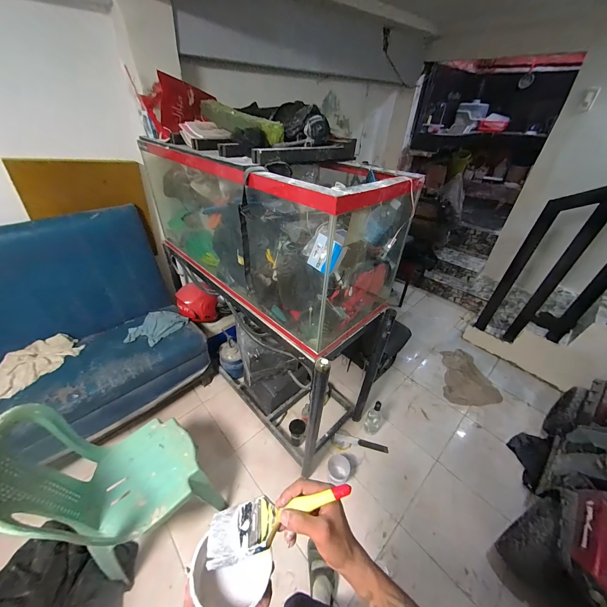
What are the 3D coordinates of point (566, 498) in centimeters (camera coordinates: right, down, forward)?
(99.2, 73.6, 97.0)

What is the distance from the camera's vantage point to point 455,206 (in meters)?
1.917

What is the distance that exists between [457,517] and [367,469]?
0.434 metres

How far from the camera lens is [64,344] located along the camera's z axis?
4.623 feet

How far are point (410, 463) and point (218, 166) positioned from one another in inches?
66.48

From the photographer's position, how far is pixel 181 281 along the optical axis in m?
1.724

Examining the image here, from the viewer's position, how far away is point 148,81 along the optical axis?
114.8 cm

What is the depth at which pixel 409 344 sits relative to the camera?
2119 mm

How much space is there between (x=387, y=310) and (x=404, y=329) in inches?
28.69

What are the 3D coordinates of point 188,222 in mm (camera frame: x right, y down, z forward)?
(-521, -366, 1169)

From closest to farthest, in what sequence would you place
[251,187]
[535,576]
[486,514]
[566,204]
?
[251,187] → [535,576] → [486,514] → [566,204]

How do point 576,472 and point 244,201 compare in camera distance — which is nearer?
point 244,201

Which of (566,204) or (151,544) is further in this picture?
(566,204)

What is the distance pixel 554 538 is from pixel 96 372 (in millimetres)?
2028

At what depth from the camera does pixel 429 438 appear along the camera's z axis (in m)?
1.528

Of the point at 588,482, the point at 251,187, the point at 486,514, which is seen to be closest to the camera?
the point at 251,187

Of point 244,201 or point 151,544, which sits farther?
point 151,544

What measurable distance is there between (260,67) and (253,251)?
1.472 m

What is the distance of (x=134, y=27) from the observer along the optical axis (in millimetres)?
1090

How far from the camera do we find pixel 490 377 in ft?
6.476

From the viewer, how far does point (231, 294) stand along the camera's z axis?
113.5cm

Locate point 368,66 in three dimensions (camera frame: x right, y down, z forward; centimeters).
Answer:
(52.4, -190.6, 206.7)

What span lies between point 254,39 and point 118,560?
2.605 metres
